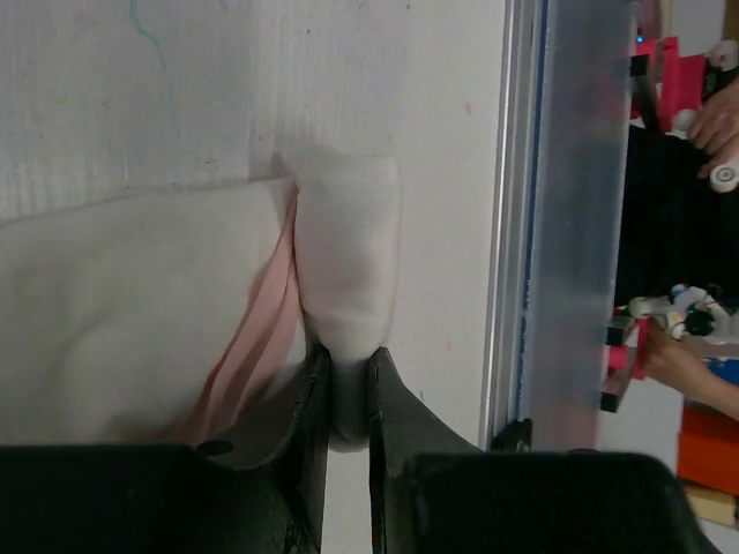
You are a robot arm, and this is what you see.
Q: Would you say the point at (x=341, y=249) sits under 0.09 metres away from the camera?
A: No.
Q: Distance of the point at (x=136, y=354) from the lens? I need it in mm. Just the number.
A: 103
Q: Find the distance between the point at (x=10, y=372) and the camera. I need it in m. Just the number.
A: 0.084
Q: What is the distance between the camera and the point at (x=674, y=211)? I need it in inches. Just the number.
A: 34.2
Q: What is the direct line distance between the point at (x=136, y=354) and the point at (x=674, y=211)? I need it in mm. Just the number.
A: 1006
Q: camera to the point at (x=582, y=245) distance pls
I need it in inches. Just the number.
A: 19.8
